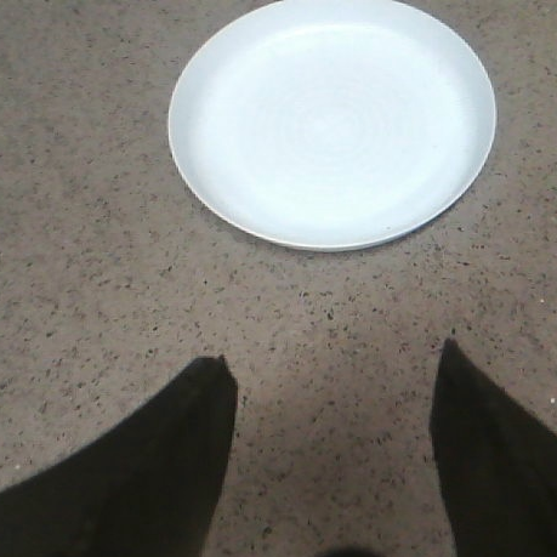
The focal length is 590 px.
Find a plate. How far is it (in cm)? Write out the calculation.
Location: (331, 121)
Edge pixels: (169, 125), (494, 125)
Apparent size = 494 − 169 = 325 px
Real size ≈ 18.0 cm
Distance = focal length × real size ÷ apparent size = 590 × 18.0 ÷ 325 = 32.7 cm
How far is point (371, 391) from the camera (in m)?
0.280
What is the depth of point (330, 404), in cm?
27.9
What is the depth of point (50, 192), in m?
0.343
